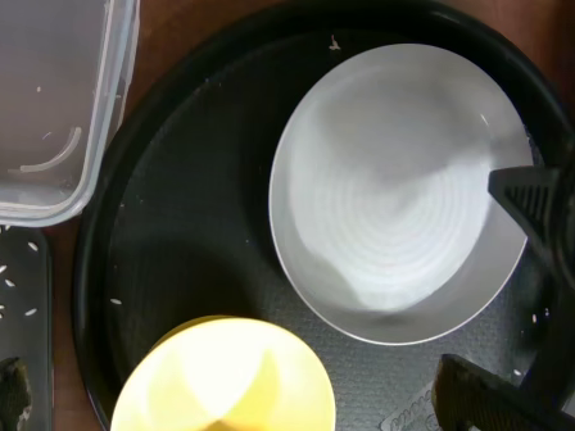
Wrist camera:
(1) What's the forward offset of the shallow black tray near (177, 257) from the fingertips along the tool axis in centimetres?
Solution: 14.9
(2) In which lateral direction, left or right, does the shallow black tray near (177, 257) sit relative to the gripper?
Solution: left
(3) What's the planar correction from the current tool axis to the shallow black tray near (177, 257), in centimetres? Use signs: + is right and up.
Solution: (-3.4, -5.3)
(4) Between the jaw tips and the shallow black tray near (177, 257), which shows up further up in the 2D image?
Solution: the shallow black tray near (177, 257)
